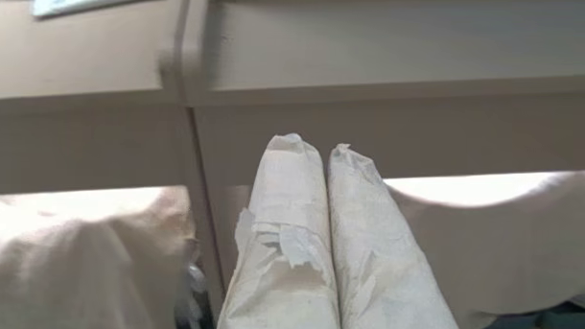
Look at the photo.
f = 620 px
[INFO] pixel x=81, y=227 observed depth (cm): 73
[INFO] camera depth of pixel x=536, y=230 (cm): 73
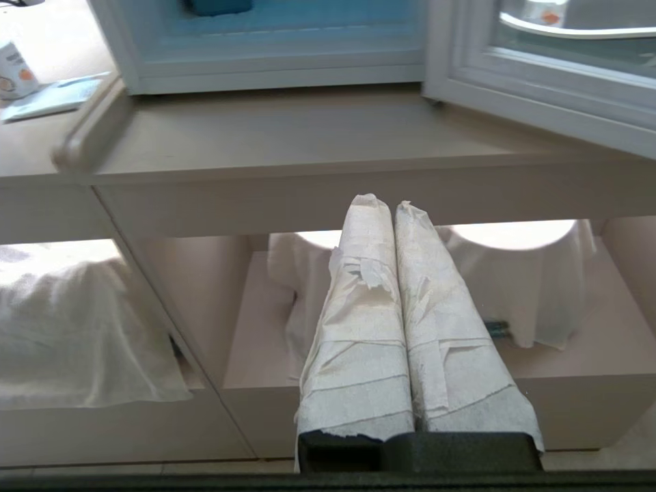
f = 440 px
[INFO] pixel x=25, y=116 observed depth (cm): 56
[INFO] camera depth of pixel x=551, y=375 (cm): 77
